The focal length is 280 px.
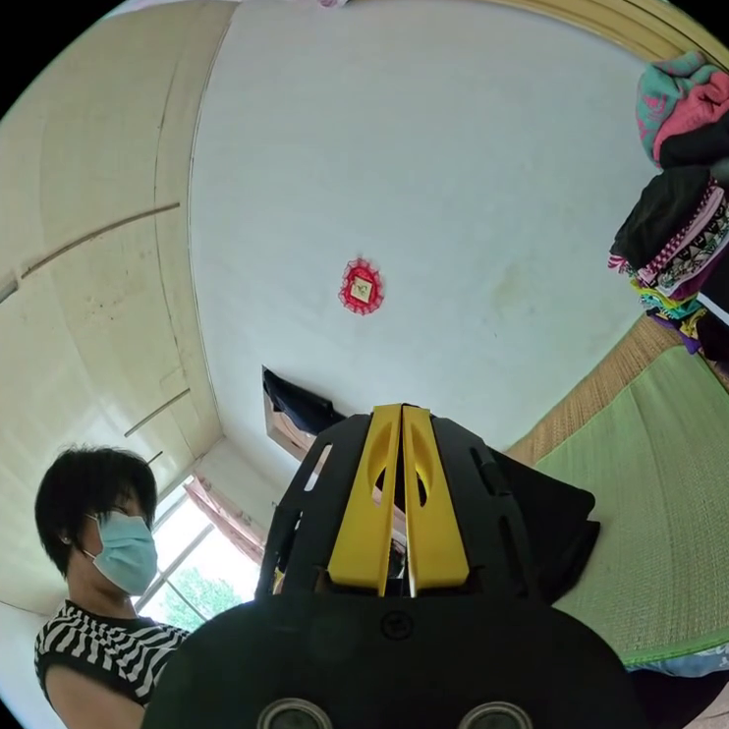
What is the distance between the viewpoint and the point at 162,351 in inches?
119.21

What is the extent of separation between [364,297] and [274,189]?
966 millimetres

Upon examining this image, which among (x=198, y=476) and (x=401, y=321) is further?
(x=198, y=476)

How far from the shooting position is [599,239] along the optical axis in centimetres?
82.5

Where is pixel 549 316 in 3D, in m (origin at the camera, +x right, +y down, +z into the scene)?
(0.855, -0.257, 1.116)

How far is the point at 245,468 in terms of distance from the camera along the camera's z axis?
15.674ft

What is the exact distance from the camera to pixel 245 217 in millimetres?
1895

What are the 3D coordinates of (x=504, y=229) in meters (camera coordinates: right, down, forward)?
(0.589, -0.620, 1.061)

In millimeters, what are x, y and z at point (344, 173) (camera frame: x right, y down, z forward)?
(-134, -1034, 1331)

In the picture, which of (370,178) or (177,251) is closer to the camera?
(370,178)

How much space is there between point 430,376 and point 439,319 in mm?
395

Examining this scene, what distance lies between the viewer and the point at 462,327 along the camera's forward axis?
4.650 feet

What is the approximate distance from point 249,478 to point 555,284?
209.37 inches

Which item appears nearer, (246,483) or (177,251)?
(177,251)

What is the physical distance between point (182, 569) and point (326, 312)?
209.30 inches

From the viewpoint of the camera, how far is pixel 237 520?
414.0 cm

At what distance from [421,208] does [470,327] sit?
0.650 m

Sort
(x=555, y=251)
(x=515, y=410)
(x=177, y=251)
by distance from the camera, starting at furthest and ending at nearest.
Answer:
(x=177, y=251) → (x=515, y=410) → (x=555, y=251)

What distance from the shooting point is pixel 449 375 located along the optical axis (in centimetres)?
161.6

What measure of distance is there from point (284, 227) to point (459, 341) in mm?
1351

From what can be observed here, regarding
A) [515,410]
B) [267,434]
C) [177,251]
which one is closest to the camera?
[515,410]

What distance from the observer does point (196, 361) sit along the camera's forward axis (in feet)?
11.972

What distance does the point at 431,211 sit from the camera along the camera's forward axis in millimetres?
1208
